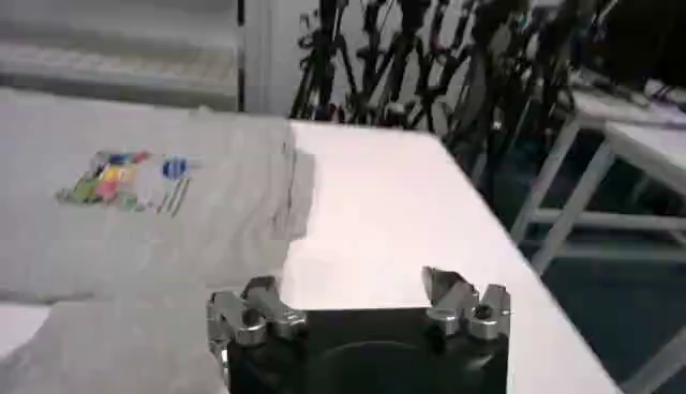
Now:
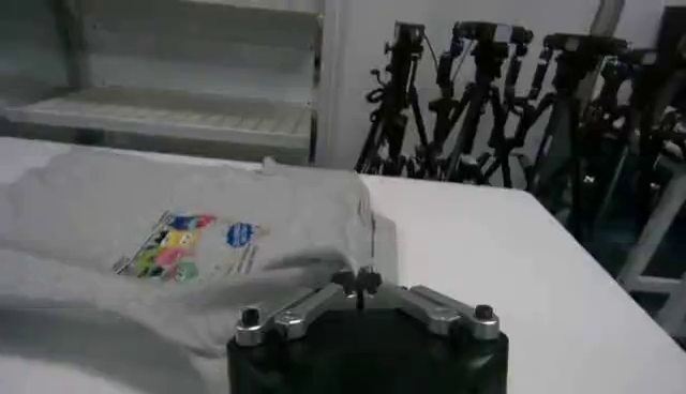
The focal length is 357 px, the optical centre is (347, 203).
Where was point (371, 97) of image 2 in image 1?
[302, 44]
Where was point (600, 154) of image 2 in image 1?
[511, 104]
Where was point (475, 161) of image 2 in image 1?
[402, 108]
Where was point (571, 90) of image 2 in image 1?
[486, 43]
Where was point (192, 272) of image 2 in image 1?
[132, 200]
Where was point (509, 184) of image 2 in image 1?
[433, 130]
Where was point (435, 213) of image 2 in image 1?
[355, 150]
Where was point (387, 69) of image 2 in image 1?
[316, 13]
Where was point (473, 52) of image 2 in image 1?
[399, 0]
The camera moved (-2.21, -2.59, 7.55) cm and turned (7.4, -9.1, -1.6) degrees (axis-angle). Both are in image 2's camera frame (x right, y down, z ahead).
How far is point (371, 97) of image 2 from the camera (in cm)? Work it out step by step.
In image 1: (302, 44)
Lens distortion: small
With the camera's turn undone = (302, 44) rotated by (-7.4, 9.1, 1.6) degrees = (363, 97)
Shift in x = 363 - 371 = -8 px, too small to triangulate
Depth ≈ 127.2 cm
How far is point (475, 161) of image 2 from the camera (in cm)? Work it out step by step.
In image 1: (402, 108)
Lens distortion: small
With the camera's turn undone = (402, 108) rotated by (-7.4, 9.1, 1.6) degrees = (462, 156)
Shift in x = 462 - 475 = -13 px
Pixels from centre = 462 - 347 = 115 px
Depth = (focal length * move right - pixels from centre * move ahead) / shift = (357 * (-2.21) - 115 * 7.55) / (-13) = (-788.97 - 868.25) / (-13) = -1657.22 / (-13) = 127.5 cm
